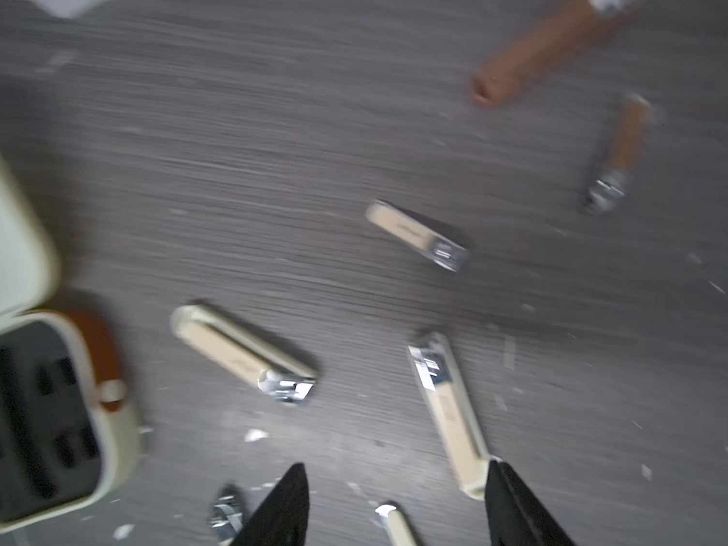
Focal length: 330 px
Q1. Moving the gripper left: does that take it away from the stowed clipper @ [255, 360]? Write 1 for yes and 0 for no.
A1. 0

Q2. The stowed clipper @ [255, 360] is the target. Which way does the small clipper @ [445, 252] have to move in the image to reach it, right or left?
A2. Left.

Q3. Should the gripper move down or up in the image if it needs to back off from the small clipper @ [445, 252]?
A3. Down.

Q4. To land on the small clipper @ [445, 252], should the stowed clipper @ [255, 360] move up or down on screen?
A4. Up.

